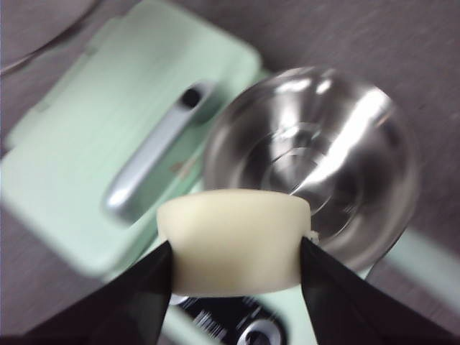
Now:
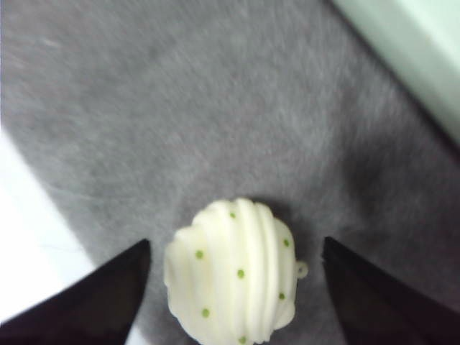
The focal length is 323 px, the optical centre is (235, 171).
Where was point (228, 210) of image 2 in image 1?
out of view
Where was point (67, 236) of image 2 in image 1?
out of view
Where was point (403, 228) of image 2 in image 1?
out of view
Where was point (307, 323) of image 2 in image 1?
out of view
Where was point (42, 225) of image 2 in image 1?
out of view
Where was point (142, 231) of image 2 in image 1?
out of view
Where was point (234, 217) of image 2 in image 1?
out of view
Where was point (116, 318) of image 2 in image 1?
on the gripper
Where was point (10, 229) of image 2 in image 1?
out of view
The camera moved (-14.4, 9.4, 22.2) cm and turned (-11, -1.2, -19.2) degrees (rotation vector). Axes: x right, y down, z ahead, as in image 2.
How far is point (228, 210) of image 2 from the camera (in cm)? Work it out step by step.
Match in image 1: out of view, so can't triangulate
Depth ≈ 12.7 cm
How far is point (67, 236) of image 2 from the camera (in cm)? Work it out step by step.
Match in image 1: out of view, so can't triangulate
Depth ≈ 14.9 cm
